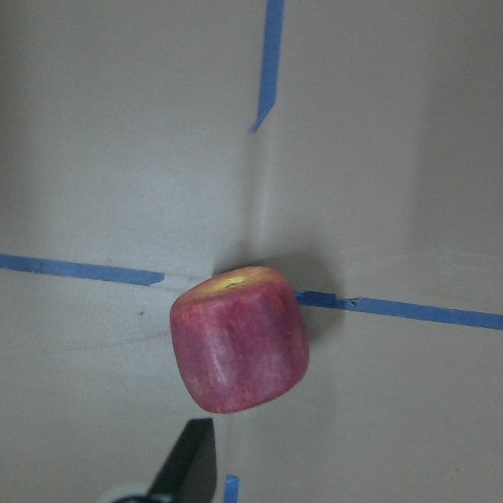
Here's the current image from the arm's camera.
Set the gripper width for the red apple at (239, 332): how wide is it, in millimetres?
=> ~70 millimetres.
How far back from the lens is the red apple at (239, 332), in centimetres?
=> ~25.0 centimetres.
